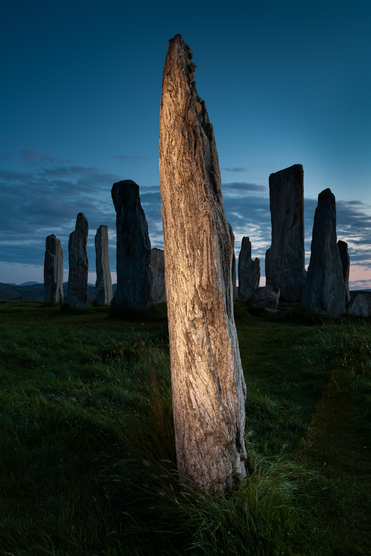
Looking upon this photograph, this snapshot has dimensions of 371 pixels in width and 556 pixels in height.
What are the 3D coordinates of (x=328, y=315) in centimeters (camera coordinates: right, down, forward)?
(448, 116, 1067)

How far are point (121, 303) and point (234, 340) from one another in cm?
1148

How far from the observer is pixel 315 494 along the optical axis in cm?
286

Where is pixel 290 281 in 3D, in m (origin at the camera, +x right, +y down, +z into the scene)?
(5.25, 0.18, 17.13)

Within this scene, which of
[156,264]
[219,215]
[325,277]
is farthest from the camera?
[156,264]

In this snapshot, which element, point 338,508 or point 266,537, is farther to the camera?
point 338,508

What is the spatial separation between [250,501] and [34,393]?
329 cm

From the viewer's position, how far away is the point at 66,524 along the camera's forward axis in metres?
2.39

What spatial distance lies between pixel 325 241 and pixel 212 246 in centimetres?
1073

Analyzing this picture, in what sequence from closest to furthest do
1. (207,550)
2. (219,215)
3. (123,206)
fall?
1. (207,550)
2. (219,215)
3. (123,206)

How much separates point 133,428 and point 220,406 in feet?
3.26

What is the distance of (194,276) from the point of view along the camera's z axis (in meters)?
2.52

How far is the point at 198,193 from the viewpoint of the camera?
2.57 metres

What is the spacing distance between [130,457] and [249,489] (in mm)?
1077

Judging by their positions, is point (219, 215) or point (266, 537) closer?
point (266, 537)

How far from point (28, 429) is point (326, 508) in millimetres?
2892

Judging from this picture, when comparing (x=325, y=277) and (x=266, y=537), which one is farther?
(x=325, y=277)

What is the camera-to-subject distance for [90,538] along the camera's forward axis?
2.29 metres

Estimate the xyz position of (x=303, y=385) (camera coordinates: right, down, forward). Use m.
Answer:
(1.82, 1.66, 5.29)

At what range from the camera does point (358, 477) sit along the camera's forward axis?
3104 mm

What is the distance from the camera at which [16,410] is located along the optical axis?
3.93 meters

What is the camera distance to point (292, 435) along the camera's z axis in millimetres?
3833

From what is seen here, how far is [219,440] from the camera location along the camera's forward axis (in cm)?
247
